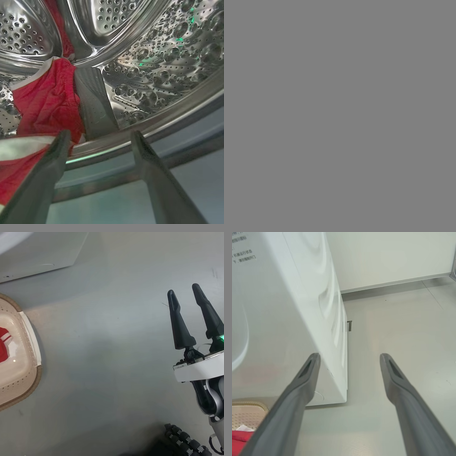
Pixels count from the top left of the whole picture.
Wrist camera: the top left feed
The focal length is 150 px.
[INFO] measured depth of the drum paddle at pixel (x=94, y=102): 10.9 in
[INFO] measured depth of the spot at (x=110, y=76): 12.7 in
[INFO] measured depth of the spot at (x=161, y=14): 11.4 in
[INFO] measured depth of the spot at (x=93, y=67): 13.5 in
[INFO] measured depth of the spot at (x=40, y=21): 11.0 in
